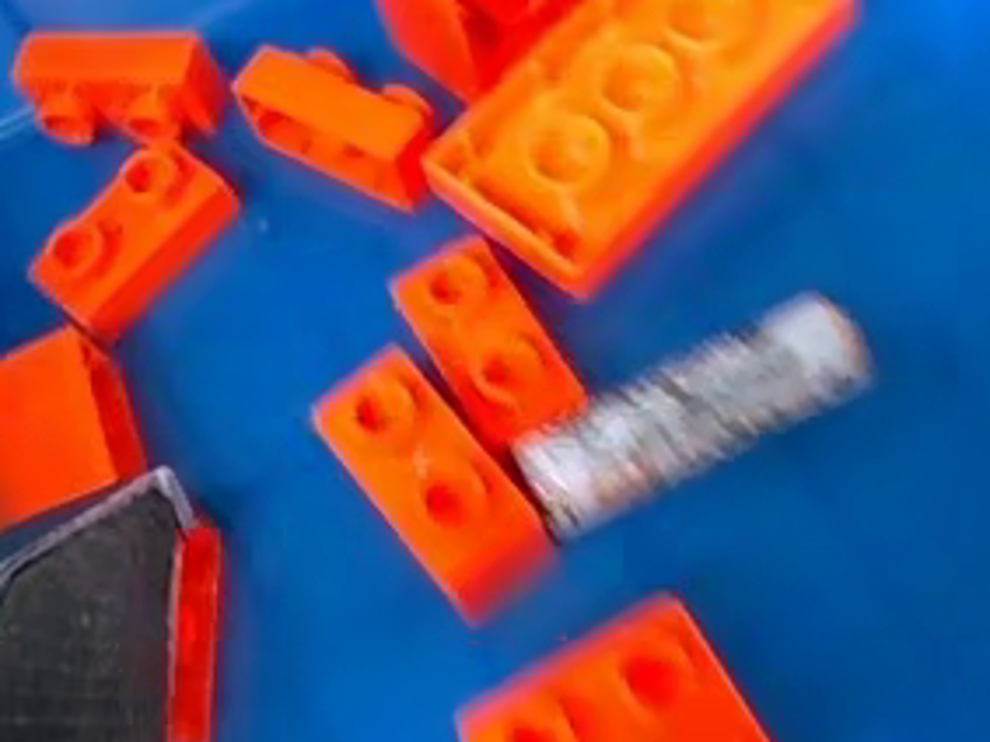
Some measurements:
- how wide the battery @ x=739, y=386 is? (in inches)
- 0.6 in
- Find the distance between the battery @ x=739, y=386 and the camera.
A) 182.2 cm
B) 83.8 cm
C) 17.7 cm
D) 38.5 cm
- C
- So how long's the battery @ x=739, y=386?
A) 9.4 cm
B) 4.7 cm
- B
